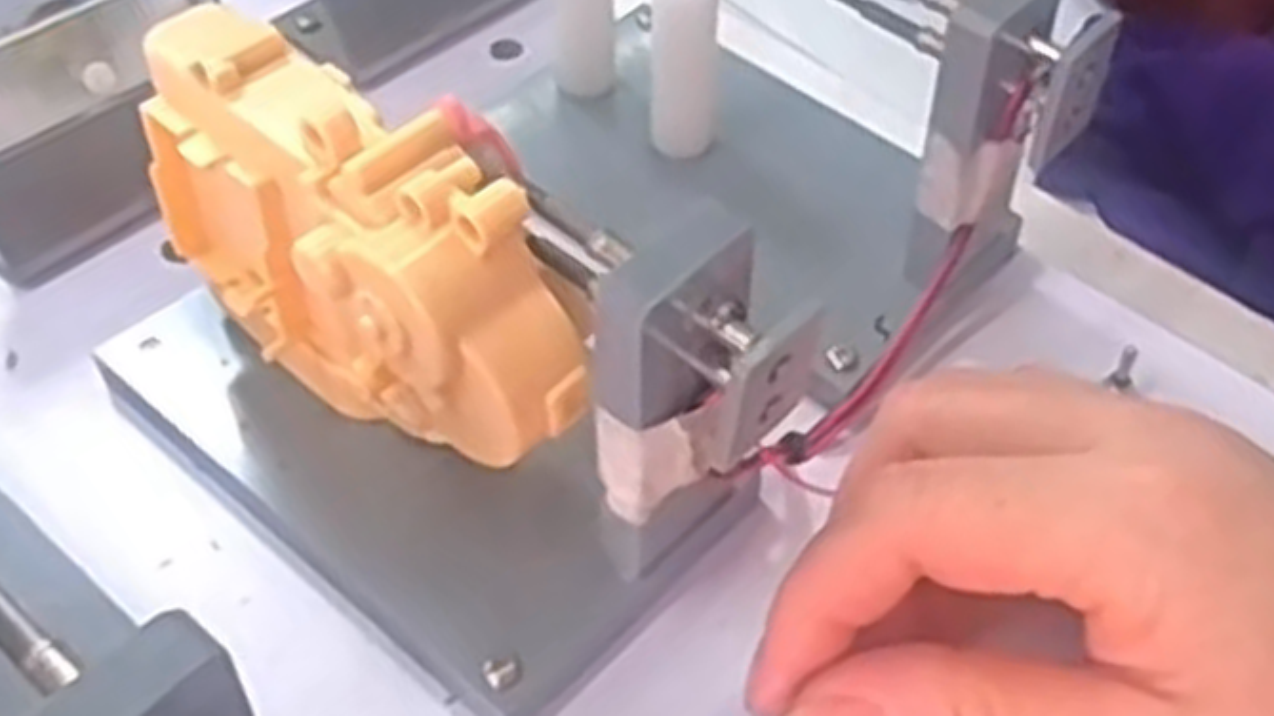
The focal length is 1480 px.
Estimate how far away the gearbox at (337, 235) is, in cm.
25.6
